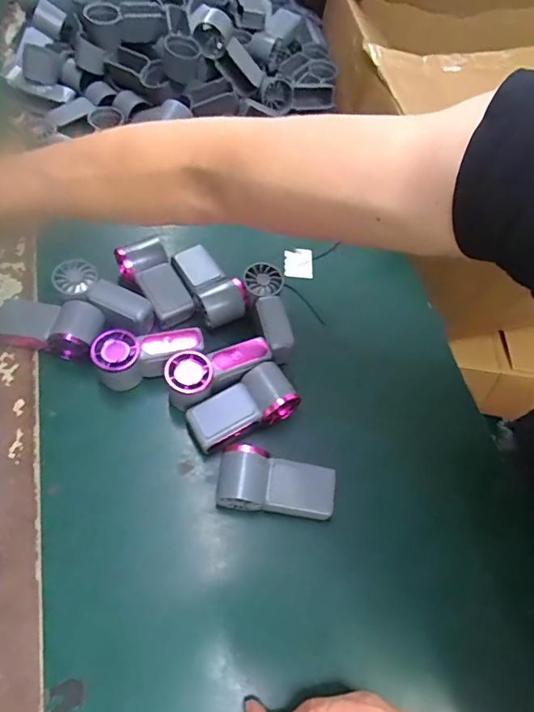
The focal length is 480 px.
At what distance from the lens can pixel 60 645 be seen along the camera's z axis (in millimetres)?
332

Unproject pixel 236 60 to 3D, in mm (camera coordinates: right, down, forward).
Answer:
(-35, -343, 553)

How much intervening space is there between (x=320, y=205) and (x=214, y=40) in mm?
394

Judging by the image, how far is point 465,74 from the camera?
0.61 metres

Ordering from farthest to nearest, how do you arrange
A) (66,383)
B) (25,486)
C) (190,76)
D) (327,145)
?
1. (190,76)
2. (66,383)
3. (25,486)
4. (327,145)

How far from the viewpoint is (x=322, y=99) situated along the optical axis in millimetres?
601

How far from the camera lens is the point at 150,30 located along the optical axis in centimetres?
56.2

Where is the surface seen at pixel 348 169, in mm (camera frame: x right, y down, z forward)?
(46, -105, 269)

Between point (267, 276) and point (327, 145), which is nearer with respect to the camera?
point (327, 145)

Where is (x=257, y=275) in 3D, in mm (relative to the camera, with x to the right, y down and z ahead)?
(-9, -77, 456)

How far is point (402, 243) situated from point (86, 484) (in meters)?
0.30

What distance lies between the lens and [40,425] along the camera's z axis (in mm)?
409

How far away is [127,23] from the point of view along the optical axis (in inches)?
21.80

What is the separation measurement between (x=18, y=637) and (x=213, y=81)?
58.9 cm

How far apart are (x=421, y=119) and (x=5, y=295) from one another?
1.339 feet

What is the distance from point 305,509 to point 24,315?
0.985 feet

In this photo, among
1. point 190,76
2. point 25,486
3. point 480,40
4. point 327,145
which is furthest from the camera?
point 480,40

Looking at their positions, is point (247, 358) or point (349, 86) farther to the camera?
point (349, 86)

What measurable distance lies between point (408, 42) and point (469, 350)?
0.56 meters

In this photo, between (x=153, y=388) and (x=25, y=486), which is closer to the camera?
(x=25, y=486)

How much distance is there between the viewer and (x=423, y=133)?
0.826 feet

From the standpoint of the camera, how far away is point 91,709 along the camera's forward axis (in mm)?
317

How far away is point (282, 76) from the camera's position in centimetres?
65.7
